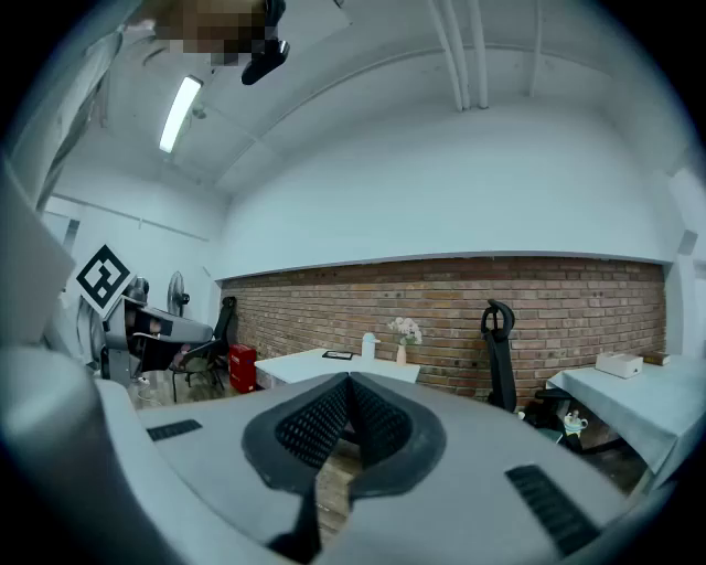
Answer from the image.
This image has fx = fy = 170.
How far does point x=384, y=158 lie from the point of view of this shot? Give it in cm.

114.4 cm

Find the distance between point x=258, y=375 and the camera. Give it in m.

1.643 m

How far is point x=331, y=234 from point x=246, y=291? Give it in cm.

151.0 cm

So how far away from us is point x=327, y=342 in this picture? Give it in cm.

126.2 cm

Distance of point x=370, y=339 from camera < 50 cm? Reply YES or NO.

NO

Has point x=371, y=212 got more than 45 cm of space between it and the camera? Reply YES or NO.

YES

